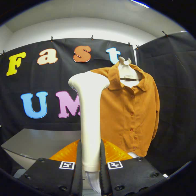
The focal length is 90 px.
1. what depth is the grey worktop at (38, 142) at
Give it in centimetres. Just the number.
34.0
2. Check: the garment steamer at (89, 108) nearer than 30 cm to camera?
yes
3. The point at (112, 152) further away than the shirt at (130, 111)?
no
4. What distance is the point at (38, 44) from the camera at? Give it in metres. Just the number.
0.694
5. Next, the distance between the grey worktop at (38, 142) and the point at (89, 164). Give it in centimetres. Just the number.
43.4
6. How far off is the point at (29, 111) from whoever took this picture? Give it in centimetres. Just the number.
72.9
